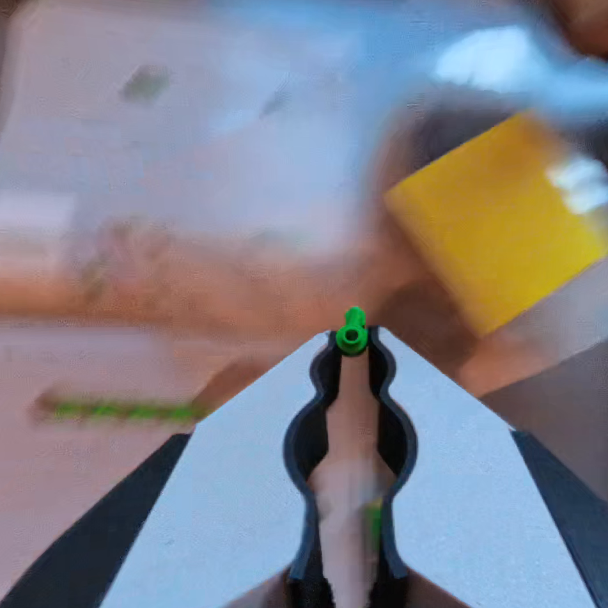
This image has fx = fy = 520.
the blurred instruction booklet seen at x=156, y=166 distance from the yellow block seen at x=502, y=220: 17.4 cm
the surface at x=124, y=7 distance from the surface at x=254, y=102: 8.8 cm
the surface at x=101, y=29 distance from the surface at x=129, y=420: 21.5 cm
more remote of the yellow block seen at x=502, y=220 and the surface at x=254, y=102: the surface at x=254, y=102
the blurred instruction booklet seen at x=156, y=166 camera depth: 28.7 cm
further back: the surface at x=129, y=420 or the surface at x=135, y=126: the surface at x=135, y=126
